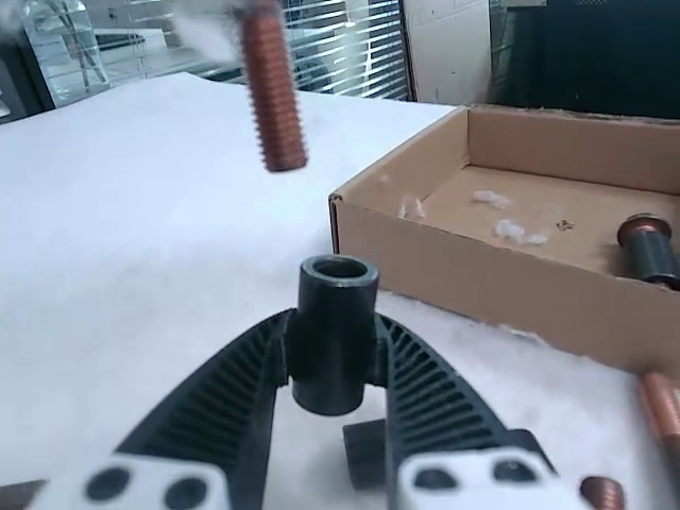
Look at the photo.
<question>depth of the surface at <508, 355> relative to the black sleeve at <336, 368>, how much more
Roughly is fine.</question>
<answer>0.06 metres</answer>
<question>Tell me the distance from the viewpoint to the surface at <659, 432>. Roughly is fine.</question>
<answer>0.15 metres</answer>
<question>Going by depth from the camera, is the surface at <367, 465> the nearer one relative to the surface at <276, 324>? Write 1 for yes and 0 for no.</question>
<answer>0</answer>
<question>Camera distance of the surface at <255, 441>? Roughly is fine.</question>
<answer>0.09 metres</answer>
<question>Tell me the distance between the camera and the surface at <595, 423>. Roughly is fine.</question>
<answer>0.16 metres</answer>
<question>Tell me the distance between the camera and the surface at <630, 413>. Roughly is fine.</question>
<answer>0.16 metres</answer>
